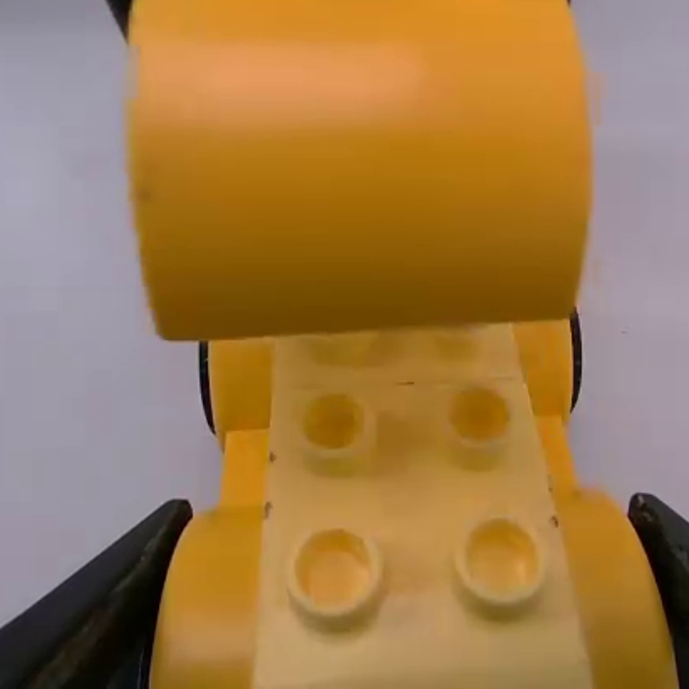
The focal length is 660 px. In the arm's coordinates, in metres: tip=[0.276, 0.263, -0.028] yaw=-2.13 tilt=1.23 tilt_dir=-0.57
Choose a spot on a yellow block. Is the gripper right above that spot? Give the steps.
Yellow block: at (361, 136)
Where the gripper would land: (414, 535)
Gap right in the picture ≈ -0.005 m
Gap up in the picture ≈ -0.001 m
Picture right, in the arm's axes = (cos(yaw), sin(yaw)) = (cos(-2.13), sin(-2.13)) = (-0.531, -0.848)
Picture up, in the arm's axes = (-sin(yaw), cos(yaw)) = (0.848, -0.531)
Move = gap right * picture right + gap up * picture up = -0.005 * (-0.531, -0.848) + (-0.001) * (0.848, -0.531) = (0.002, 0.005) m
New position = tip + move = (0.276, 0.263) + (0.002, 0.005) = (0.278, 0.268) m
Distance to move = sqrt(0.002^2 + 0.005^2) = 0.005 m
Lined up (within 0.02 m)? 0.005 < 0.02, so yes
